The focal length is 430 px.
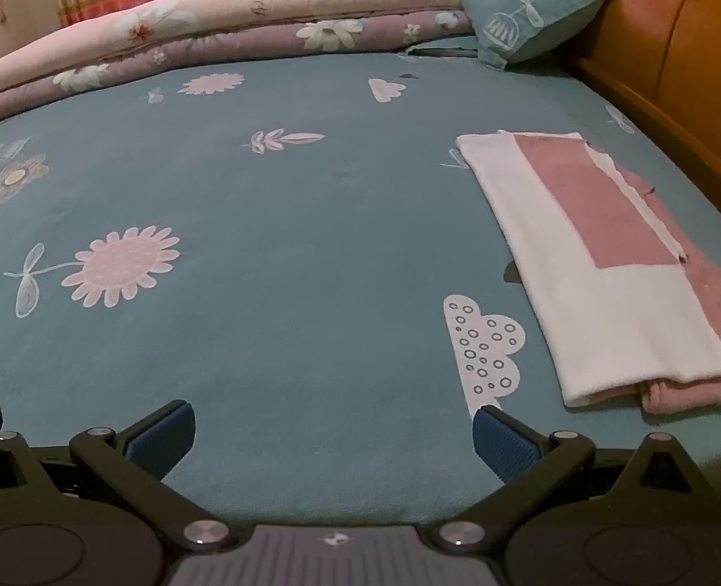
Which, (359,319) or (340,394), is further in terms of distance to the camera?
(359,319)

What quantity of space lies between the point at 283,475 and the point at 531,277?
0.915 ft

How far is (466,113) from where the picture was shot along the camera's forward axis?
0.680m

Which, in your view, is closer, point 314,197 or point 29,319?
point 29,319

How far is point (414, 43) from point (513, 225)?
0.771 m

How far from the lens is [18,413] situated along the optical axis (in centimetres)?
28.3

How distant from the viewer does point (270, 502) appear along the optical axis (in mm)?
256

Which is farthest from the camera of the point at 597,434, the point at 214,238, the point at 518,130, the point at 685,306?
the point at 518,130

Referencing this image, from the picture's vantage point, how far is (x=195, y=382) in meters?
0.319

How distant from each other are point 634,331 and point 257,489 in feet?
1.078

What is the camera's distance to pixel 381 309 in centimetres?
37.3

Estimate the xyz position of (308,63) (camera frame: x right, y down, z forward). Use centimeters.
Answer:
(-11.6, -54.0, 91.2)

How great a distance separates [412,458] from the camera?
277 mm

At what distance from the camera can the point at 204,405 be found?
1.001ft

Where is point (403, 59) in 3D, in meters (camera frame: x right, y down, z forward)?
(0.108, -0.552, 0.919)

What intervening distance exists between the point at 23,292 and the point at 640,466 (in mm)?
543

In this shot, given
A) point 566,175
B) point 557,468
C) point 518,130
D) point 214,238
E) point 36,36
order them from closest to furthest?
point 557,468 → point 214,238 → point 566,175 → point 518,130 → point 36,36

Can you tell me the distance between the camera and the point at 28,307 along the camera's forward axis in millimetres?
371

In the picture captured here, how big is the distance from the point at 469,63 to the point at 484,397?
34.99 inches

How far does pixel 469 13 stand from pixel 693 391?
1.008m

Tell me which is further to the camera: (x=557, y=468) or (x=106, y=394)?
(x=106, y=394)

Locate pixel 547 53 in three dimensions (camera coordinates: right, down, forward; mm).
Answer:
(487, -618, 920)

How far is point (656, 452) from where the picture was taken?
0.070m
